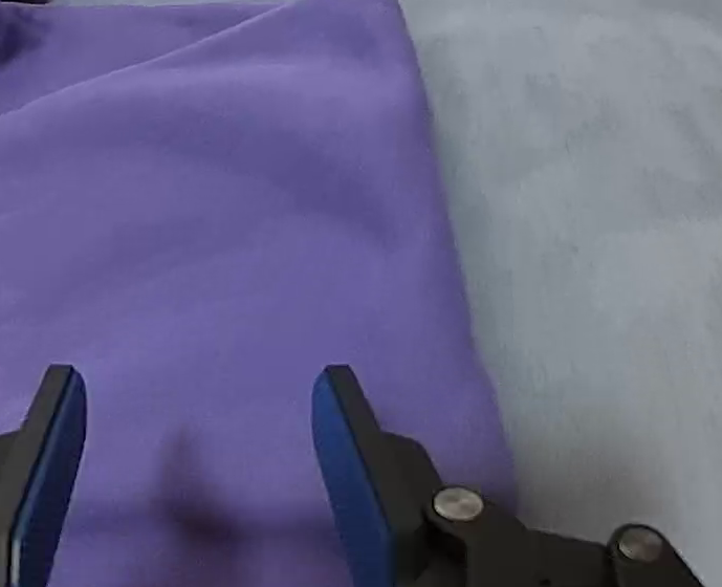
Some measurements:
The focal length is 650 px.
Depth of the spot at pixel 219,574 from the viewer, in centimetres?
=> 15.2
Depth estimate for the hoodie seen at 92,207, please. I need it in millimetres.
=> 209
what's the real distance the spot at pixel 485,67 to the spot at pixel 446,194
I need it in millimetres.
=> 61
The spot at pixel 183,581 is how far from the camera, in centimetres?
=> 15.2
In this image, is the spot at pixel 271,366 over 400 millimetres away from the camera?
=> Nope.
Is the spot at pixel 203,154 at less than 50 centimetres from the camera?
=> Yep.
